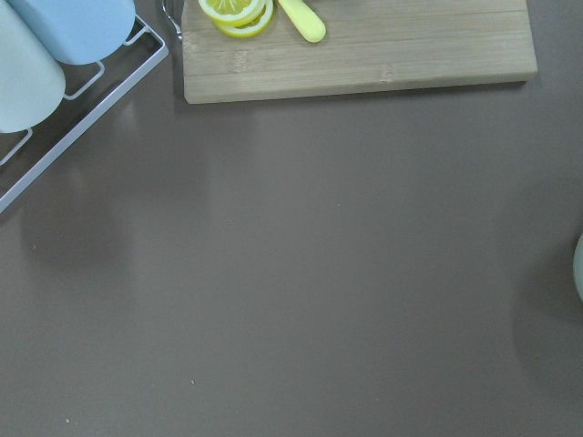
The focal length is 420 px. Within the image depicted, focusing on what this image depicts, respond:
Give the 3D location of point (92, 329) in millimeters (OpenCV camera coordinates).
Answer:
(-177, 96, 375)

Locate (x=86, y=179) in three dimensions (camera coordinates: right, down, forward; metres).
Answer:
(-0.191, -0.038, 0.394)

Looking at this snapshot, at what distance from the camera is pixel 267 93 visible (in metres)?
0.392

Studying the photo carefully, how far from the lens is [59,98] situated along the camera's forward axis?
1.055 ft

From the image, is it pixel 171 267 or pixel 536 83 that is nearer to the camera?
pixel 171 267

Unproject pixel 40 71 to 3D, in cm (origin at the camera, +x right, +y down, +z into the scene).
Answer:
(-17.8, -10.6, 29.9)

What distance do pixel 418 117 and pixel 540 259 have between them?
172 mm

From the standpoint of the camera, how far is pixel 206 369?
0.371 metres

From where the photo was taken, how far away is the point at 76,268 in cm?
38.3

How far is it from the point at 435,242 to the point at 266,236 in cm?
15.5

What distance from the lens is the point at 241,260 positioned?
385 millimetres

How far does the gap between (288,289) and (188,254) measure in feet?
0.316

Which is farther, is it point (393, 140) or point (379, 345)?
point (393, 140)

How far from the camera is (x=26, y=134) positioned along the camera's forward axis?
39.6 centimetres

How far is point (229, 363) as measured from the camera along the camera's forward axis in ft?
1.220

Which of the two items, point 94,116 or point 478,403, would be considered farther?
point 94,116

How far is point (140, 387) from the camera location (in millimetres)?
368

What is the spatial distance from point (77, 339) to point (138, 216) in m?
0.120

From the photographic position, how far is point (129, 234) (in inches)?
15.25

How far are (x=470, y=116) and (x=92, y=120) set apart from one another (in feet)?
1.176

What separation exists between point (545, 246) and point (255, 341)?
27.8 cm
